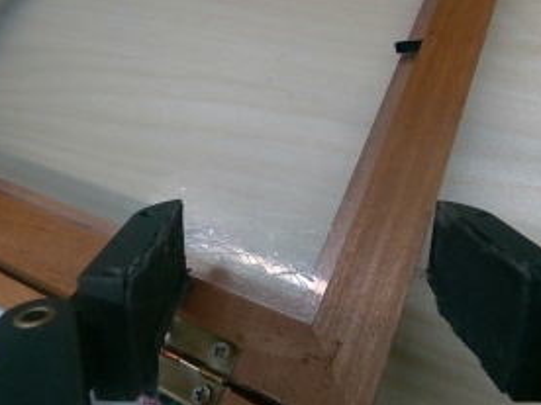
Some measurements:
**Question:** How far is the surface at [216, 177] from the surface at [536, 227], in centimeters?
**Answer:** 11.3 centimeters.

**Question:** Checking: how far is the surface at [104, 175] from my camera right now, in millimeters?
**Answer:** 182 millimeters.

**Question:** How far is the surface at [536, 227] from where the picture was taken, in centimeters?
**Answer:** 13.5 centimeters.

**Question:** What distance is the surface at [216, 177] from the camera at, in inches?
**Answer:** 6.6 inches.

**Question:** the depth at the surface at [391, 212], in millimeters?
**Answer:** 106 millimeters.

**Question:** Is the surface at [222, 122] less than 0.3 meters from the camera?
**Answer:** Yes.

